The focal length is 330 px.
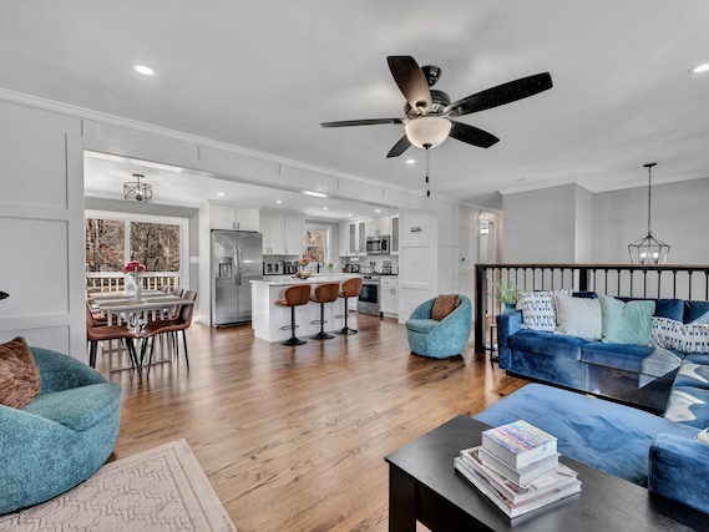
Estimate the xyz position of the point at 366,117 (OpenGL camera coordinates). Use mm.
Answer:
(112, 1314, -2960)

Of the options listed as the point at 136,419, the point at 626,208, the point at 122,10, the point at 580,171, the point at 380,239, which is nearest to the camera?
the point at 122,10

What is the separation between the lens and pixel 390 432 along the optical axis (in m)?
2.41

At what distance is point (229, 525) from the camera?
5.20 ft

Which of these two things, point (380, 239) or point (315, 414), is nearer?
point (315, 414)

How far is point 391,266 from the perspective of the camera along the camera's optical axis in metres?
8.02

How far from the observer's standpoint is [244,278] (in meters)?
6.74

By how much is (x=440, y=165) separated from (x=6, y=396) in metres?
4.48

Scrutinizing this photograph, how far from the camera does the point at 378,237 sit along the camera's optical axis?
7989 mm

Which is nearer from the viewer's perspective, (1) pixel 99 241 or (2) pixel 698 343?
(2) pixel 698 343

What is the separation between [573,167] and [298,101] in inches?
155

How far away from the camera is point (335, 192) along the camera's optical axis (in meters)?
4.68

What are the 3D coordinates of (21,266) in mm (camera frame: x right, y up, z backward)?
(-2539, 0, -2586)

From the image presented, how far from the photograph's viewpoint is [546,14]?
1.72 m

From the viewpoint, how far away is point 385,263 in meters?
8.16

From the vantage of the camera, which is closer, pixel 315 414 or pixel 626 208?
pixel 315 414

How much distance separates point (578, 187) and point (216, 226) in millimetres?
6359

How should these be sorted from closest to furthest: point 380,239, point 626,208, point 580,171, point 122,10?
point 122,10
point 580,171
point 626,208
point 380,239

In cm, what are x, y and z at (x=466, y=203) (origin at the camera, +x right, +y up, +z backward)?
(236, 131, -699)

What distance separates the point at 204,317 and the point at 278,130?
4.69m

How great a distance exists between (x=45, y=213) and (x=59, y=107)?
858 millimetres

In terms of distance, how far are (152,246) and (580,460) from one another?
23.6ft

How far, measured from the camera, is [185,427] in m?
2.51
